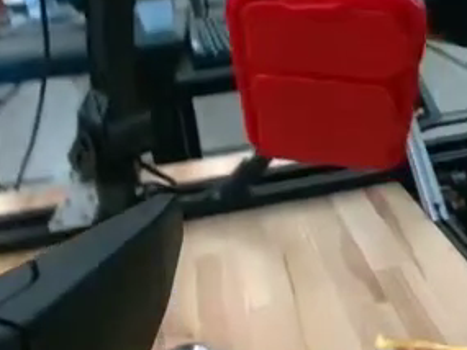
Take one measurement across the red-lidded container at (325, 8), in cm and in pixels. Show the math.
Actual size ≈ 4.5 cm
Edge pixels: (226, 5), (423, 7)
Size in the image = √((423 - 226)² + (7 - 5)²) = 197 px
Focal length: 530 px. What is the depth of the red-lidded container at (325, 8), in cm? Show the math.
Distance = focal length × actual size / size in the image = 530 × 4.5 / 197 = 12.1 cm
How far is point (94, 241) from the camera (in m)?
0.081
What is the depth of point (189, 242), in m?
0.622
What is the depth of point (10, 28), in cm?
121.3
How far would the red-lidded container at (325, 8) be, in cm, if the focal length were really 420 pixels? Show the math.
Distance = focal length × actual size / size in the image = 420 × 4.5 / 197 = 9.6 cm
